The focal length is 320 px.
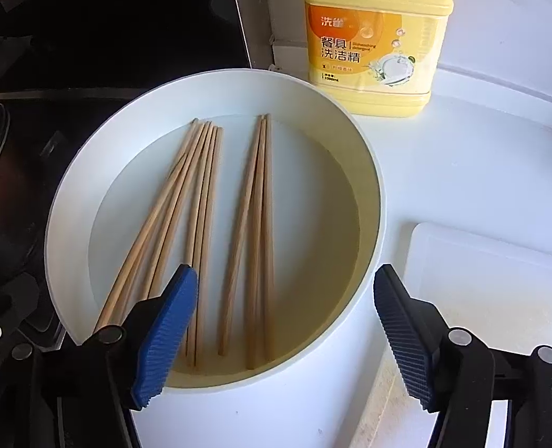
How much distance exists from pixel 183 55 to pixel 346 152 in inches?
9.28

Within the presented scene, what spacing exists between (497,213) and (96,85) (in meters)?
0.59

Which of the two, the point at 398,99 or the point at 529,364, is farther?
the point at 398,99

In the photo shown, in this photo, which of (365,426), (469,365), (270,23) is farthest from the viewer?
(270,23)

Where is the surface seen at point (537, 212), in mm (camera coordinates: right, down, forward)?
(283, -6, 267)

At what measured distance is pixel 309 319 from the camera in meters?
0.24

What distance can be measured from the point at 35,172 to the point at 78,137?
18.4 cm

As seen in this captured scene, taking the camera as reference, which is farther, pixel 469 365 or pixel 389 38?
pixel 389 38

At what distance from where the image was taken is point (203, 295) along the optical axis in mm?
255

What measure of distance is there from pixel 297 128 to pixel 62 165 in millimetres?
284

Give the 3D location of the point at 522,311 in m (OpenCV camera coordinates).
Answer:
(0.218, 0.084, 0.220)

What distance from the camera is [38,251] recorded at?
10.32 inches

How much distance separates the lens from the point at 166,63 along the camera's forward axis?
14.26 inches

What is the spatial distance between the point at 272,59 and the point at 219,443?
44.1 centimetres

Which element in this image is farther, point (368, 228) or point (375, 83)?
point (375, 83)

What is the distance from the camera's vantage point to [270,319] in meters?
0.24

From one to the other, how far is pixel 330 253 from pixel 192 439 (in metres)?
0.20

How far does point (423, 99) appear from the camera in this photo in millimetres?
310

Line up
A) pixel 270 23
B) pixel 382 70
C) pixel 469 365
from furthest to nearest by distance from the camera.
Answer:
pixel 270 23 > pixel 382 70 > pixel 469 365

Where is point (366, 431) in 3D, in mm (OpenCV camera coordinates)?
(67, 161, 205)

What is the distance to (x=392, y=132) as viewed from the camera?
33.8cm

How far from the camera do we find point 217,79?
0.992 ft

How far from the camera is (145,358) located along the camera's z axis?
2.85 inches
